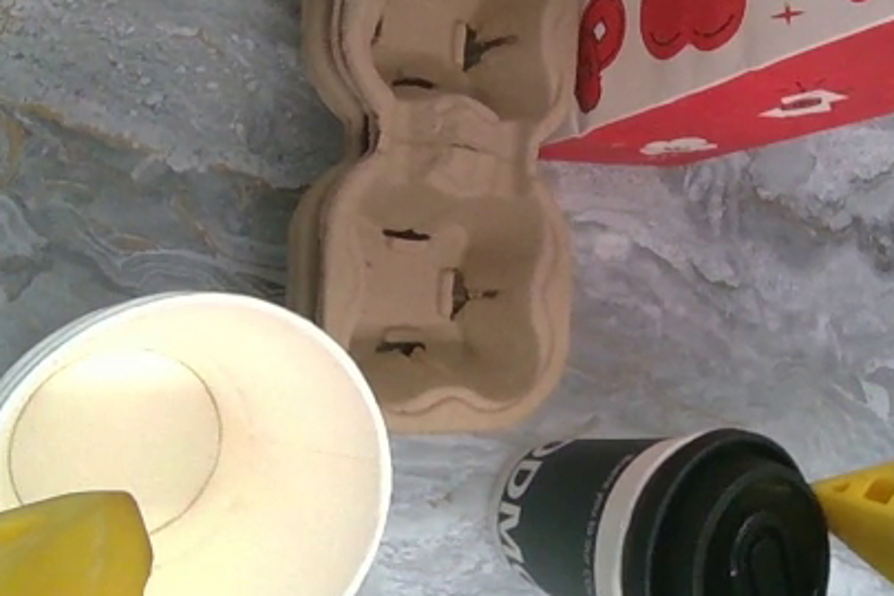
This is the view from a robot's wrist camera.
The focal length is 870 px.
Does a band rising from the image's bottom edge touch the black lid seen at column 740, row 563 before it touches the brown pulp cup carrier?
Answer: yes
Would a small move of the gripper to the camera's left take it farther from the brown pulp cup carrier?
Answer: no
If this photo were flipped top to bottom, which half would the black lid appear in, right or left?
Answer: right
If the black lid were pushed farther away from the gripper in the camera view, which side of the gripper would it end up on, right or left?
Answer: right
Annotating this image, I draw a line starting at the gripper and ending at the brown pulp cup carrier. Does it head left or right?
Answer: left
